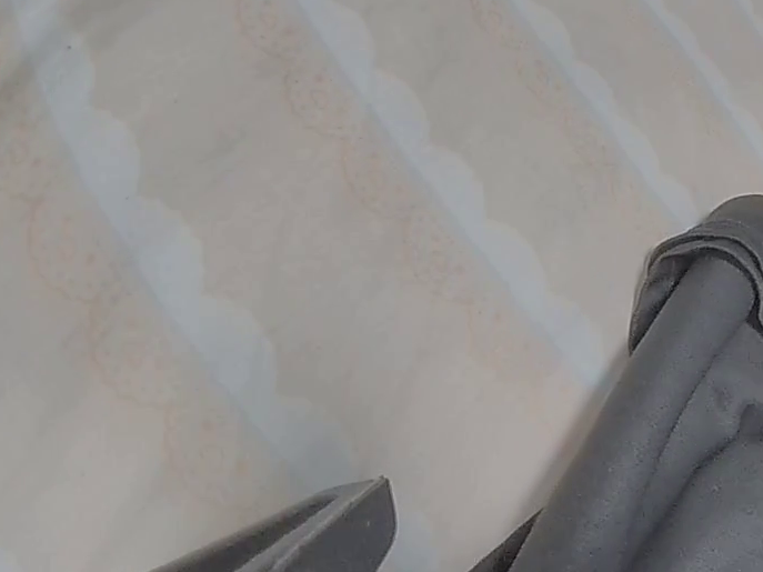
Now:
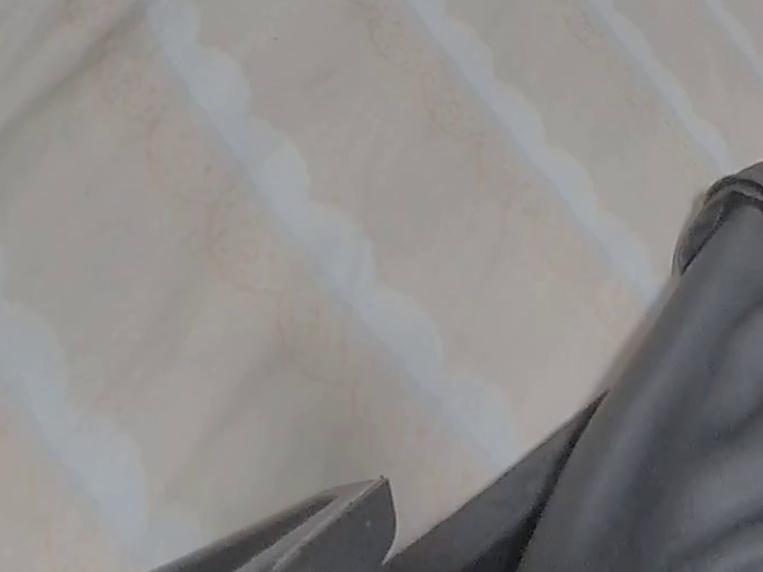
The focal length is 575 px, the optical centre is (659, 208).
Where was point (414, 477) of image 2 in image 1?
out of view
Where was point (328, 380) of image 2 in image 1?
[222, 504]
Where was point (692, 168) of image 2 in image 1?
[653, 230]
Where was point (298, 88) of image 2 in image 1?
[197, 160]
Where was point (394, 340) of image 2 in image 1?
[298, 457]
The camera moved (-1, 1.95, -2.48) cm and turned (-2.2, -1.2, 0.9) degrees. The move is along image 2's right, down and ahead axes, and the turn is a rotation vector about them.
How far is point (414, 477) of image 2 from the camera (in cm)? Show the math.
Match in image 1: out of view, so can't triangulate
Depth ≈ 13.1 cm
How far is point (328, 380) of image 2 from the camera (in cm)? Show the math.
Match in image 1: (222, 504)
Lens distortion: too large to triangulate
Depth ≈ 12.7 cm
